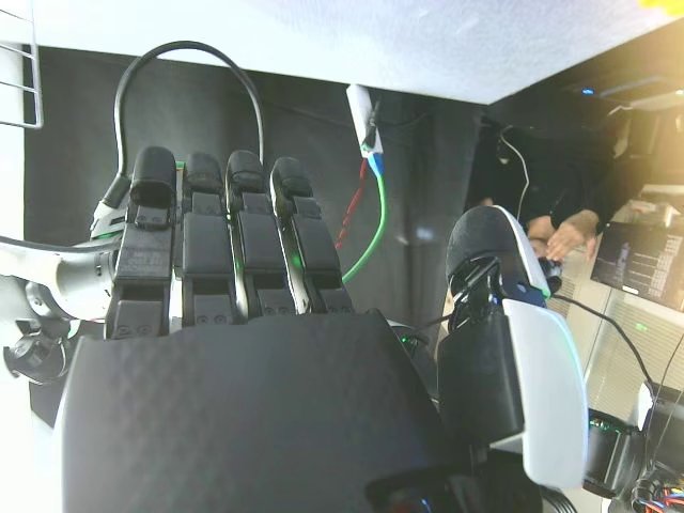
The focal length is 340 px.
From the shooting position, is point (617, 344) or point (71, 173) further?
point (617, 344)

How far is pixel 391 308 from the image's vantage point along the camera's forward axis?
0.929m

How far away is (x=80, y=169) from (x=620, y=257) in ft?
6.619

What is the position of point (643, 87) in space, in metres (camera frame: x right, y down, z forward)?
(0.594, -0.375, 0.633)

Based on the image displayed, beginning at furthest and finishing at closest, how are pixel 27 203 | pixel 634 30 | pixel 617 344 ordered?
pixel 617 344 → pixel 27 203 → pixel 634 30

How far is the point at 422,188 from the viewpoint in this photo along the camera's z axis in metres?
0.845

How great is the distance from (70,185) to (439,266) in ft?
2.743

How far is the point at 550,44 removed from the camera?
24.7cm

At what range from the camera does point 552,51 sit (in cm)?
25.8

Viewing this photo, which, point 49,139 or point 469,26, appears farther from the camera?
point 49,139

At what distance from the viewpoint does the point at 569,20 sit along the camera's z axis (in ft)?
0.694

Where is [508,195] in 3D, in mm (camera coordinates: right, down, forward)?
(598, -295, 1227)

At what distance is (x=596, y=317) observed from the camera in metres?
1.850

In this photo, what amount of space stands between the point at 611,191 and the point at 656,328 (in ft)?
3.670

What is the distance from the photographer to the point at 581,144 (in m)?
0.999

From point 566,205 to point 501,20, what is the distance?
1.042 m

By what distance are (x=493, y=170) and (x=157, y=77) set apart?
1.066m

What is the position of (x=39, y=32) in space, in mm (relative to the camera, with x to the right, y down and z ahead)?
(-302, -242, 312)

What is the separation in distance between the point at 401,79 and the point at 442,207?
22.41 inches

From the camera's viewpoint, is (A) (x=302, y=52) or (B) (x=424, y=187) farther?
(B) (x=424, y=187)

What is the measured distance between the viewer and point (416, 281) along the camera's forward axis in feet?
3.100

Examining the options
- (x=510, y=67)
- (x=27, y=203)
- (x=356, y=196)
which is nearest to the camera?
(x=510, y=67)

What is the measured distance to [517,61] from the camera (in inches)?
11.16
